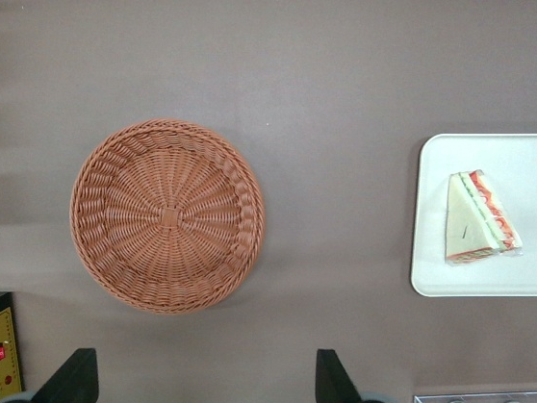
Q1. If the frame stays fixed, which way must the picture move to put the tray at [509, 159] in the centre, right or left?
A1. Left

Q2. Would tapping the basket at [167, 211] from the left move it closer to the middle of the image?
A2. Yes

